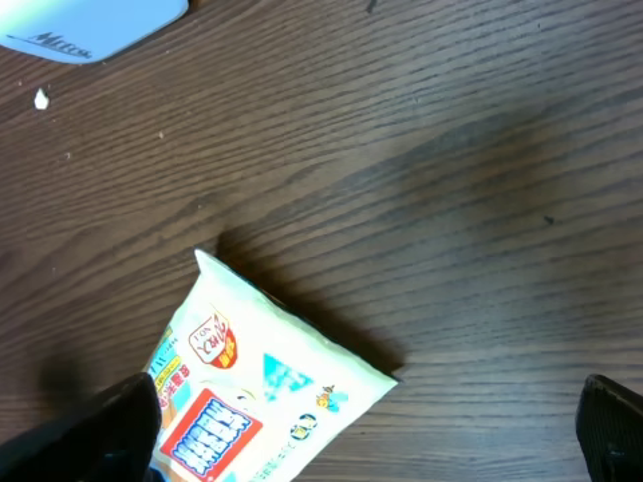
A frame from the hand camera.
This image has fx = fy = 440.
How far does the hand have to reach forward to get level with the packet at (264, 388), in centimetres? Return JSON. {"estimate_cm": 12.3}
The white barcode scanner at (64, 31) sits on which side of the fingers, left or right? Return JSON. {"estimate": "left"}
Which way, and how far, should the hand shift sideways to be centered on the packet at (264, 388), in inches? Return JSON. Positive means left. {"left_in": 2.4}
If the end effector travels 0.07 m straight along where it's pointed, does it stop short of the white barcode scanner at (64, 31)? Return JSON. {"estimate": true}
